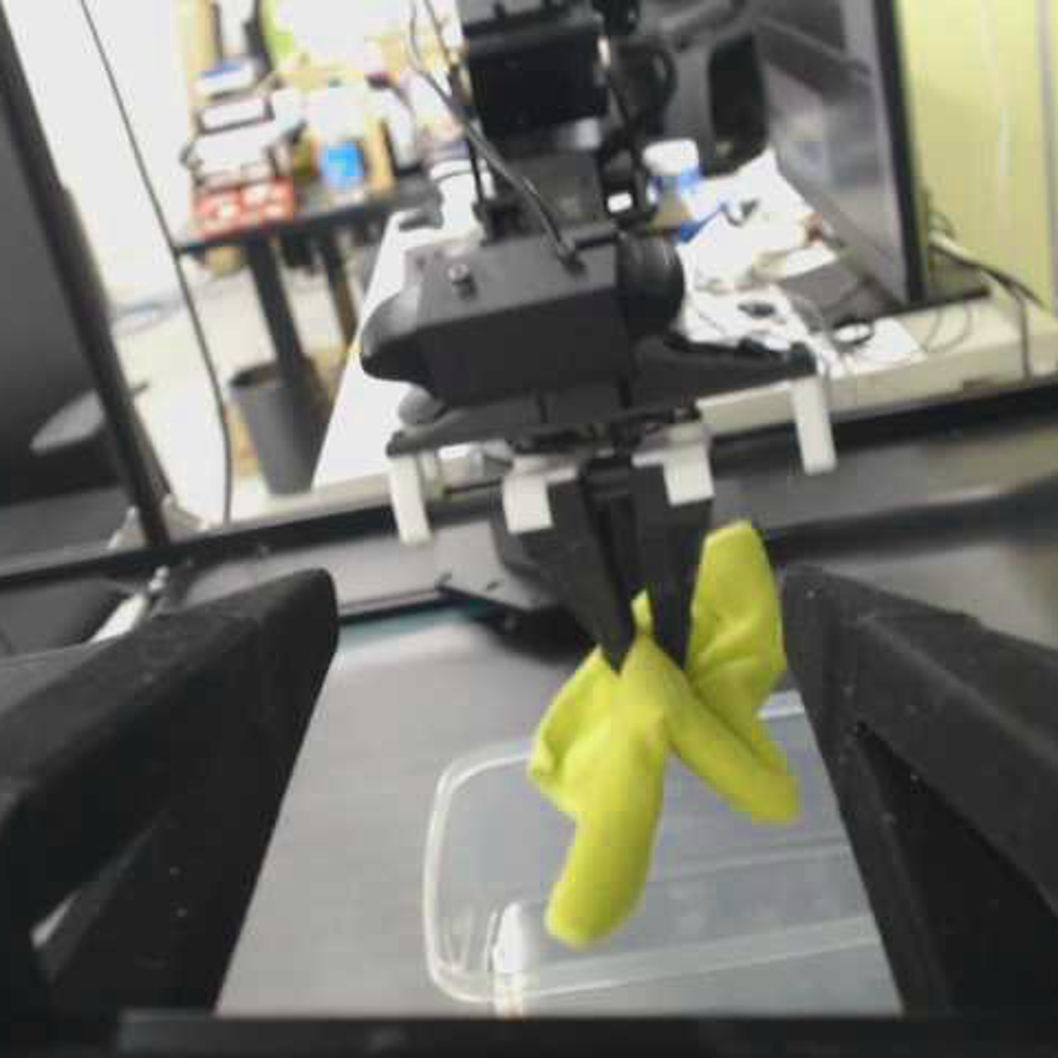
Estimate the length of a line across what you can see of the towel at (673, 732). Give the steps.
Physical size ≈ 6.7 cm
Edges: (531, 747), (763, 723)
Size in pixels = √((763 - 531)² + (747 - 723)²) = 233 px
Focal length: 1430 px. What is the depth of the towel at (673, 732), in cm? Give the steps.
Depth = focal length · physical size / size in pixels = 1430 · 6.7 / 233 = 41.1 cm
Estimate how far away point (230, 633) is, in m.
0.131
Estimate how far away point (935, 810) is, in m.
0.127
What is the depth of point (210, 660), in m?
0.125
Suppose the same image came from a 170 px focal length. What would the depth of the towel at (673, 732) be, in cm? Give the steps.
Depth = focal length · physical size / size in pixels = 170 · 6.7 / 233 = 4.9 cm
